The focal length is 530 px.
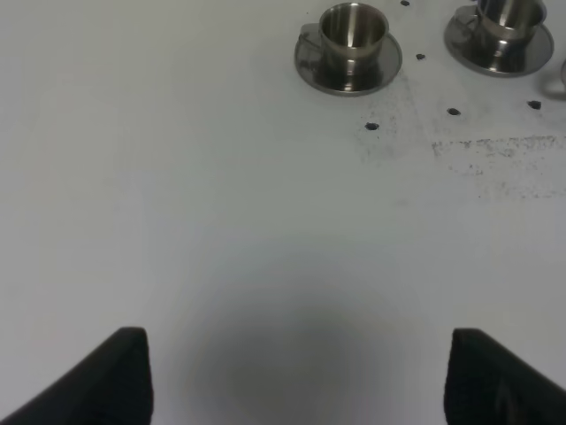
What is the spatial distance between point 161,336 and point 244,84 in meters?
0.22

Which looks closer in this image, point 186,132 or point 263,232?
point 263,232

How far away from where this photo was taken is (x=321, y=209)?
389mm

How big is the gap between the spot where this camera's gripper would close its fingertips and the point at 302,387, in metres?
0.21

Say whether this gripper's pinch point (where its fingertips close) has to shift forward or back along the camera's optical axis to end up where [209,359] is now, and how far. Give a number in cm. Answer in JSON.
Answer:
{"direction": "forward", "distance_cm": 20.8}

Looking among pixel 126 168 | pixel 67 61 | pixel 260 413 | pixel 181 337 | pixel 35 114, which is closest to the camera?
pixel 260 413

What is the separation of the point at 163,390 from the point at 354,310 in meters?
0.13

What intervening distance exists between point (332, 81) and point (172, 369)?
259mm

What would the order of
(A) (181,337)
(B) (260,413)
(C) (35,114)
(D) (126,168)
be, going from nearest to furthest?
(B) (260,413), (A) (181,337), (D) (126,168), (C) (35,114)

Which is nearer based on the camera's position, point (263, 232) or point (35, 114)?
point (263, 232)

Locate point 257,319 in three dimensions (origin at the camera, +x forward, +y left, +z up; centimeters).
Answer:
(34.6, 1.9, -6.7)

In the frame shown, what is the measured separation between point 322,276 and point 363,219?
0.06 meters

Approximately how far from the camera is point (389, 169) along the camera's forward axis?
0.41 meters

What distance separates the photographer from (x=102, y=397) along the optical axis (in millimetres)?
93

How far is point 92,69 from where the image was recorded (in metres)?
0.46

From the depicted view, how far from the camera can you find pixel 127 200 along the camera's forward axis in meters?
0.39

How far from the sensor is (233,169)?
40.8 cm

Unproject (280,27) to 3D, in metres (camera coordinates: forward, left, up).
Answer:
(0.491, 0.007, 0.171)

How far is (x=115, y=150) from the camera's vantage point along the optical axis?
418mm

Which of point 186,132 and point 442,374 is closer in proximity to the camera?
point 442,374

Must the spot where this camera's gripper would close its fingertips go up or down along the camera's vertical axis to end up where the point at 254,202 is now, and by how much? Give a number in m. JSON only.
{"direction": "up", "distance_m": 0.040}

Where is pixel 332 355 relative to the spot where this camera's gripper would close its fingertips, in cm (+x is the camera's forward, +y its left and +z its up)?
(20.9, -2.4, -5.6)

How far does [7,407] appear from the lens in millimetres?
318

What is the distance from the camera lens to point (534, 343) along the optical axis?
33.6 cm

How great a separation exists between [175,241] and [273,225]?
0.07 metres

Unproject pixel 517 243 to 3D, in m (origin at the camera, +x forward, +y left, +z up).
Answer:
(0.373, -0.158, -0.020)

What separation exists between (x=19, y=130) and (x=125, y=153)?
0.09 metres
